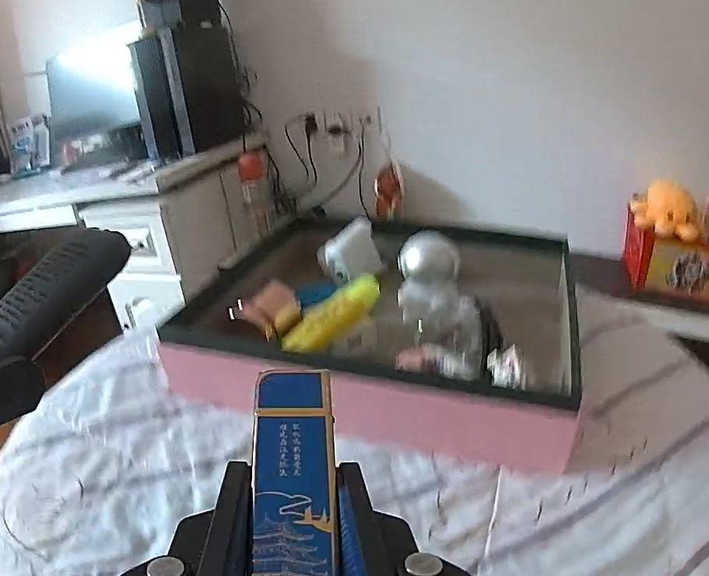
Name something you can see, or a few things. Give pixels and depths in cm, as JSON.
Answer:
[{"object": "yellow plush", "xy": [670, 209], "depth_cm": 96.6}, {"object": "silver robot toy", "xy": [428, 284], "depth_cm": 37.9}]

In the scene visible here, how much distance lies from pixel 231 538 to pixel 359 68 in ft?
4.463

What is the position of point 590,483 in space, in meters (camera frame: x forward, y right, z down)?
(0.233, 0.138, 0.104)

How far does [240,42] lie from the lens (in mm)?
1322

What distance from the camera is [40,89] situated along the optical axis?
1632mm

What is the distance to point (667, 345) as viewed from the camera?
0.343 metres

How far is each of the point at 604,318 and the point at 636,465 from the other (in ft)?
0.558

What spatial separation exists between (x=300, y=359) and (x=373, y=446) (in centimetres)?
6.9

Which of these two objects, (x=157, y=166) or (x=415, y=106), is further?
(x=415, y=106)

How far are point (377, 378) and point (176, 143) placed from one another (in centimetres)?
112.8

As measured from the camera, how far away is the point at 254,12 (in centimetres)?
126.2

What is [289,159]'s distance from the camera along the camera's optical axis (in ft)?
4.726

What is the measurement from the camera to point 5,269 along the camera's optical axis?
1.573 m

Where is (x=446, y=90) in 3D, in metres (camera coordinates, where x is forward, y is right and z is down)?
(1.216, 0.259, -0.538)

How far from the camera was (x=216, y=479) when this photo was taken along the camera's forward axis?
0.834 feet

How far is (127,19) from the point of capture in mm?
1381

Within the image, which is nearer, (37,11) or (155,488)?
(155,488)

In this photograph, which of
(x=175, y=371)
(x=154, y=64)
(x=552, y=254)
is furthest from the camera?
(x=154, y=64)
